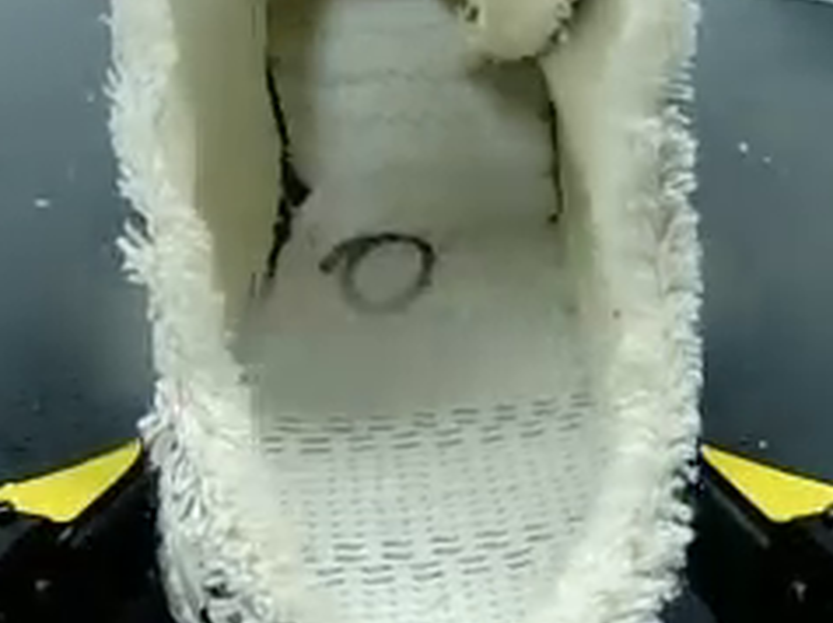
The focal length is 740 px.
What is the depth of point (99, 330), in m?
0.14
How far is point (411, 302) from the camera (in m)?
0.14
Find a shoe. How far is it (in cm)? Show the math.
Pixel: (365, 526)
Edge pixels: (137, 225), (690, 158)
Apparent size = sqrt((690 - 137)**2 + (225 - 158)**2) = 557 px
True size ~ 7.5 cm
Depth = focal length * true size / apparent size = 740 * 7.5 / 557 = 10.0 cm
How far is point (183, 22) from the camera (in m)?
0.10
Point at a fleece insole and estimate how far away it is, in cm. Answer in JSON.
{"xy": [411, 355], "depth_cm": 13.1}
